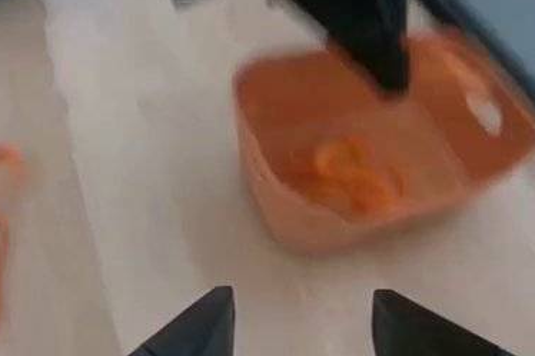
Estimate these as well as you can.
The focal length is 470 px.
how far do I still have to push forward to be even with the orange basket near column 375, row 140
Around 206 millimeters

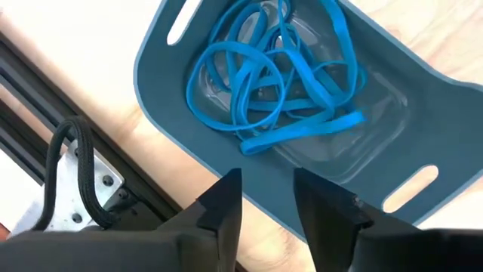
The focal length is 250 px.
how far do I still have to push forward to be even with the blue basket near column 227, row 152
Around 39 millimeters

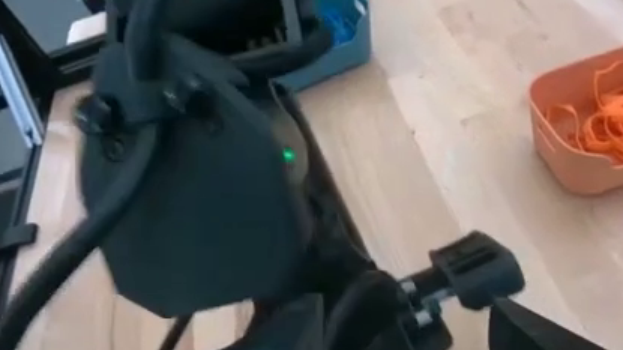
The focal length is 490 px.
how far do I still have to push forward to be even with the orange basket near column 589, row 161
Around 253 millimeters

